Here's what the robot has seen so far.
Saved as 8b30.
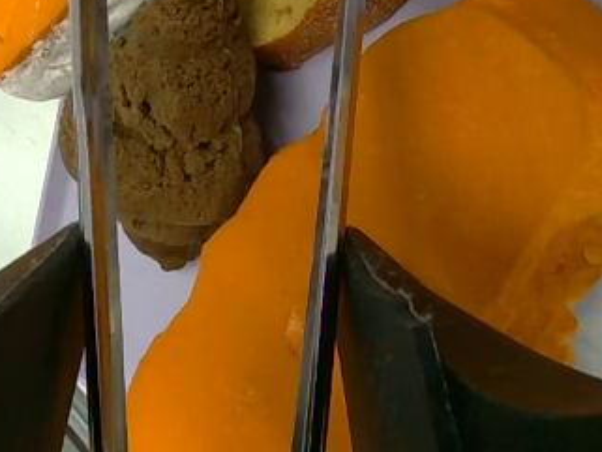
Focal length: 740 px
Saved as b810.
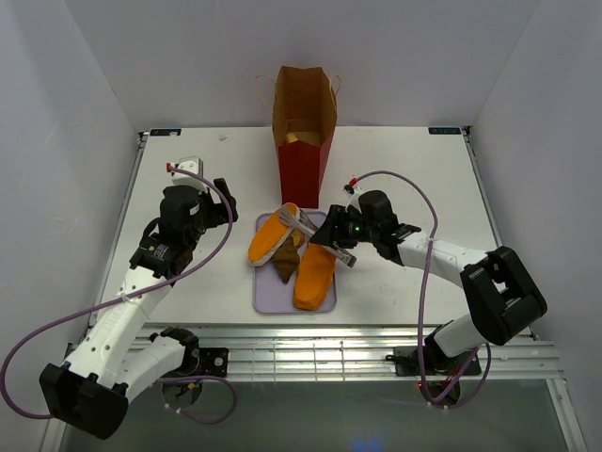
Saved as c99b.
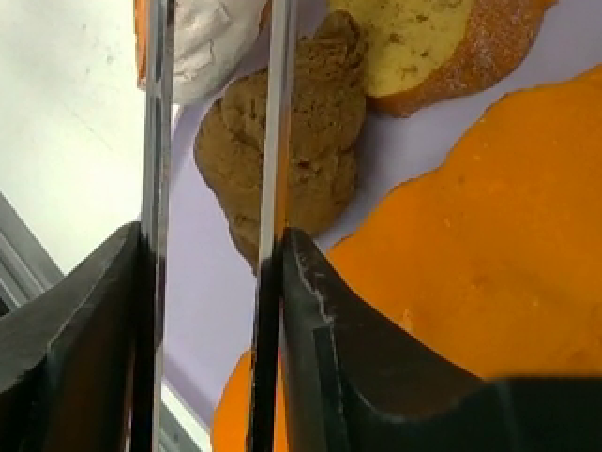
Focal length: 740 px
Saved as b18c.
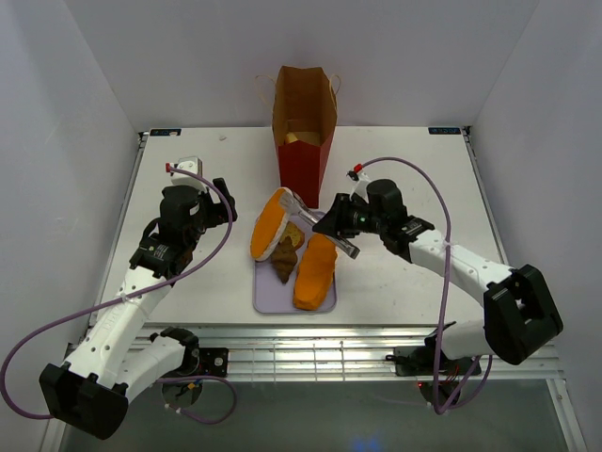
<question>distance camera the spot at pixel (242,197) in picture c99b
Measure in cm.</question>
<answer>Approx. 27.0 centimeters</answer>
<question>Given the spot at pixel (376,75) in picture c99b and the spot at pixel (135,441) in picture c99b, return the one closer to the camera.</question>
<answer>The spot at pixel (135,441) in picture c99b</answer>
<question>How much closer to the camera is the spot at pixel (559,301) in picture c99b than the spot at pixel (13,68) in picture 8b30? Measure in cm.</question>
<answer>3.7 centimeters</answer>
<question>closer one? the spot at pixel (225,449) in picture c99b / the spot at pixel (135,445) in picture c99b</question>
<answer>The spot at pixel (135,445) in picture c99b</answer>
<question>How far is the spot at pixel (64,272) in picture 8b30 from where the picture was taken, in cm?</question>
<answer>Approx. 12.3 centimeters</answer>
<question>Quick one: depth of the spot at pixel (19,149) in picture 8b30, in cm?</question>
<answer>Approx. 36.8 centimeters</answer>
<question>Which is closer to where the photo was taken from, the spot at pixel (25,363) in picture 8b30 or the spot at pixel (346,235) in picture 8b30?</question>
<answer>The spot at pixel (25,363) in picture 8b30</answer>
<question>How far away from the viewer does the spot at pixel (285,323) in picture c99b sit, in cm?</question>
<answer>Approx. 11.5 centimeters</answer>
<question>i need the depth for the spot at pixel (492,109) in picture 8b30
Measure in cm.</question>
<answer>Approx. 15.5 centimeters</answer>
